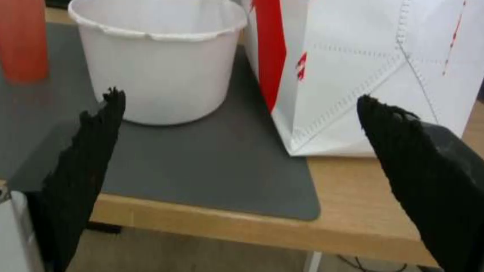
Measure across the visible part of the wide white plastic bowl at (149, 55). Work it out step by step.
Physical size ≈ 18.1 cm
Endpoints: (84, 53), (233, 58)
Apparent size = √((233 - 84)² + (58 - 53)²) = 149 px
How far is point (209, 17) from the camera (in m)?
0.474
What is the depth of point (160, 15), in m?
0.488
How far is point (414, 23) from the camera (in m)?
0.252
